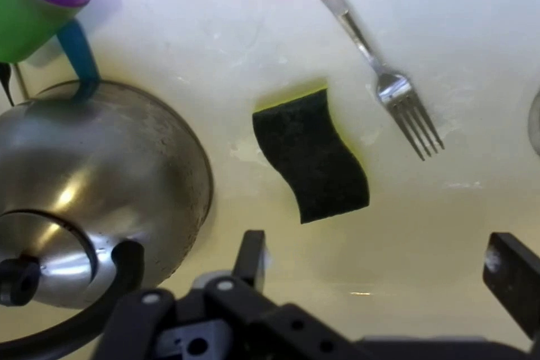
- The dark sponge located at (307, 153) width? Reply in plain English.
- About 6.2cm.
- Straight-line distance, the kettle located at (77, 211) to the silver metal fork located at (399, 100)? Reply in plain English.
- I'd say 26.1cm.
- The dark sponge located at (307, 153), length end to end? Reply in plain English.
- Around 11.3cm, longest side.
- which one is more distant the dark sponge located at (307, 153) or the kettle located at (77, 211)
Reply in plain English.
- I think the dark sponge.
